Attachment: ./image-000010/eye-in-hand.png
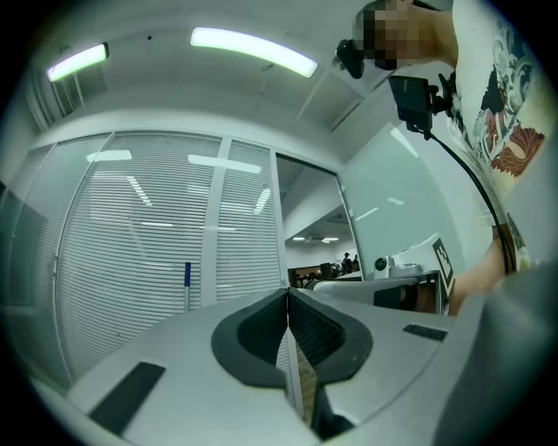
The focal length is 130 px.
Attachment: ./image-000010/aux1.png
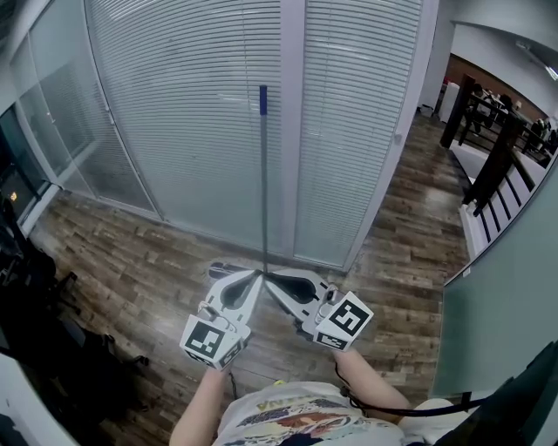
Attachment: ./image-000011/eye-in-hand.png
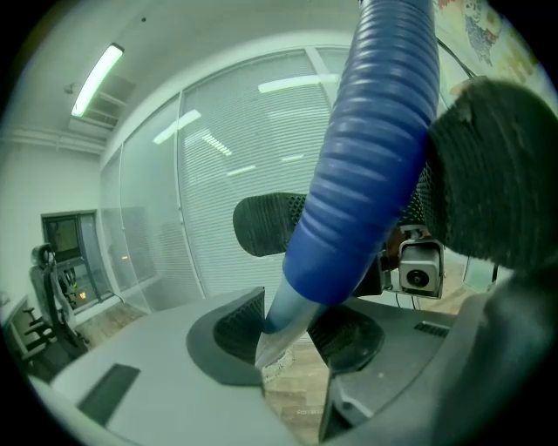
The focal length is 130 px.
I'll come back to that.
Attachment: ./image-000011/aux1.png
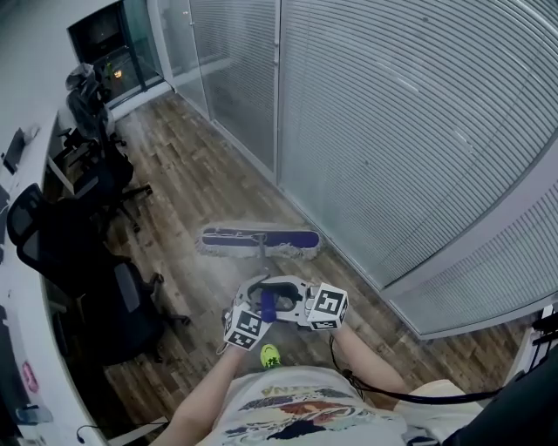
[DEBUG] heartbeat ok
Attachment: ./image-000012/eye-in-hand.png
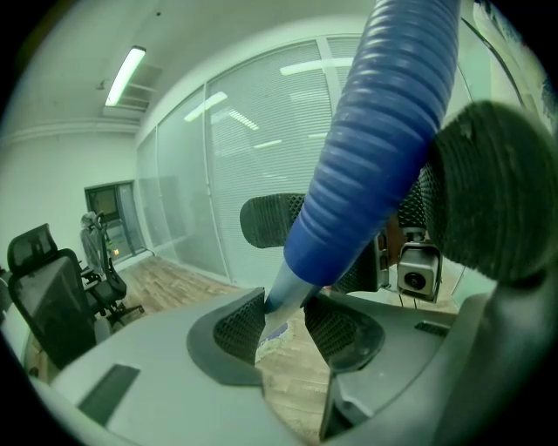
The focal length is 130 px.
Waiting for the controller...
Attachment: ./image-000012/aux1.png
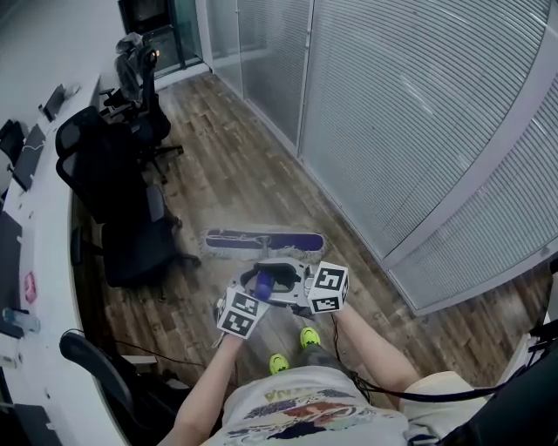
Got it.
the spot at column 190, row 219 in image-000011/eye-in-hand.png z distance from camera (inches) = 34.7
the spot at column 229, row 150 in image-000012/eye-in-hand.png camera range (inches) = 42.3
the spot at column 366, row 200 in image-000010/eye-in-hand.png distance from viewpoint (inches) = 50.0
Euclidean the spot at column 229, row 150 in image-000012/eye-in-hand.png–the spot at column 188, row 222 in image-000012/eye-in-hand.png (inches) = 43.7
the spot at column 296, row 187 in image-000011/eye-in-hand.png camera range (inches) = 30.4
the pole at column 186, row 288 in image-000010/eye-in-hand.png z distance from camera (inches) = 22.2
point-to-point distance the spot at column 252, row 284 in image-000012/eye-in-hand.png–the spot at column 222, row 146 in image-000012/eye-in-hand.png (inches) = 60.3
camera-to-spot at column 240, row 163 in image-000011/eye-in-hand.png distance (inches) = 31.3
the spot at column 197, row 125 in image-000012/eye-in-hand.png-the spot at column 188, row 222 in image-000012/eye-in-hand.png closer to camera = spot at column 197, row 125 in image-000012/eye-in-hand.png
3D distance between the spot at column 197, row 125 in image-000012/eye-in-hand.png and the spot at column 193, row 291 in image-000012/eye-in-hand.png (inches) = 80.5
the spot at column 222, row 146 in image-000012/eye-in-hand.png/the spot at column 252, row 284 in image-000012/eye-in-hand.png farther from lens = spot at column 252, row 284 in image-000012/eye-in-hand.png
